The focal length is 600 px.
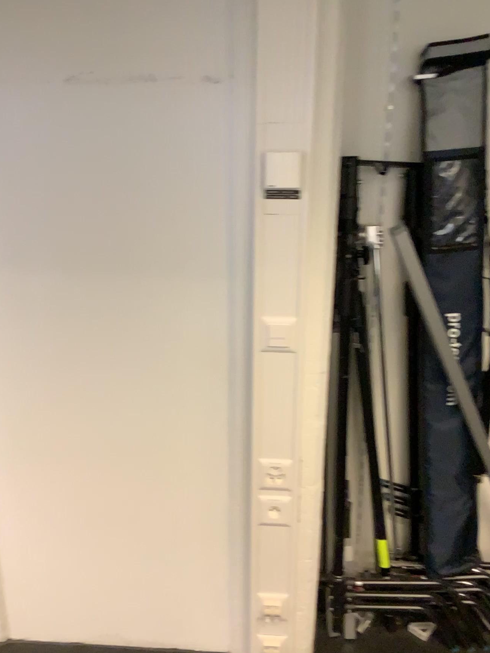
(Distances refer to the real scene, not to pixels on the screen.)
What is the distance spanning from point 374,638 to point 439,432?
0.74m

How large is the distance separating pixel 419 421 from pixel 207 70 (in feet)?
3.79

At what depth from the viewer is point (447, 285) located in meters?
1.63

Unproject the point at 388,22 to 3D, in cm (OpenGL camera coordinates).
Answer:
(38, 81, -158)

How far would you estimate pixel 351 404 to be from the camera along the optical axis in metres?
1.92

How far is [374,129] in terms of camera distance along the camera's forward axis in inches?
65.6

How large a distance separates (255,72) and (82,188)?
0.50m

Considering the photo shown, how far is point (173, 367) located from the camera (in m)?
1.60

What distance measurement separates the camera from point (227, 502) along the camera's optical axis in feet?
5.66

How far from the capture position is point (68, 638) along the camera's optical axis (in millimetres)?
1923

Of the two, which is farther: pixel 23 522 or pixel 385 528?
pixel 385 528

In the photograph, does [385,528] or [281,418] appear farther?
[385,528]

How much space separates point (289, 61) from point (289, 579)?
4.45 feet

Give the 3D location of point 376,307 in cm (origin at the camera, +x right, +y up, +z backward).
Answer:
(41, 6, -184)

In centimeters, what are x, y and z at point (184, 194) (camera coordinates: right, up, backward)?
(-15, 32, -145)

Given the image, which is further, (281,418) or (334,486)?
(334,486)

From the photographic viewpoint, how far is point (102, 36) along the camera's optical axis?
1343 mm

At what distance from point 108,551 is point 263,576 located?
0.48 meters

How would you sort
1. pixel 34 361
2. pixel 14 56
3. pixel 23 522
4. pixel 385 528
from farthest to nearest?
pixel 385 528 > pixel 23 522 > pixel 34 361 > pixel 14 56

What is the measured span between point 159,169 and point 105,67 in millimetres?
252

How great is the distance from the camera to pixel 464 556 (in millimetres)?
1916

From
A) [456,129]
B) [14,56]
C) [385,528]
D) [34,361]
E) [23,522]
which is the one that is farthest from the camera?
[385,528]

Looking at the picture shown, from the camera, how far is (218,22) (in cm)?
131
